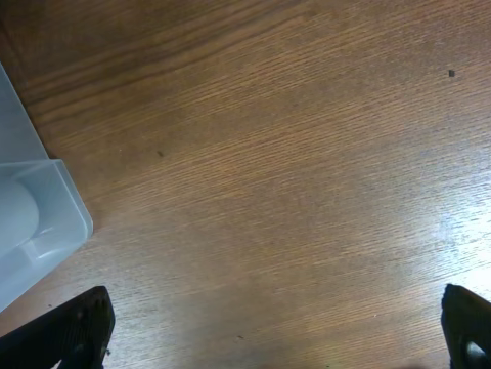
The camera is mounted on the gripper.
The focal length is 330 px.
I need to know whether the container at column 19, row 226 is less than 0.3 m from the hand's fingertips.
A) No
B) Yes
B

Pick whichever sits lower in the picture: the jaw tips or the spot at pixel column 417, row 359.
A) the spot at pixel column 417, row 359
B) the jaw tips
A

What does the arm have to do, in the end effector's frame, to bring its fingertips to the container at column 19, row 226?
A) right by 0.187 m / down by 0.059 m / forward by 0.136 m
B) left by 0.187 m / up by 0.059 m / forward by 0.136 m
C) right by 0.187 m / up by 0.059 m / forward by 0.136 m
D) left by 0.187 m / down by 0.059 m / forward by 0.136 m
D

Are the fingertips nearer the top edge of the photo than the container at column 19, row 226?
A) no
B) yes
A

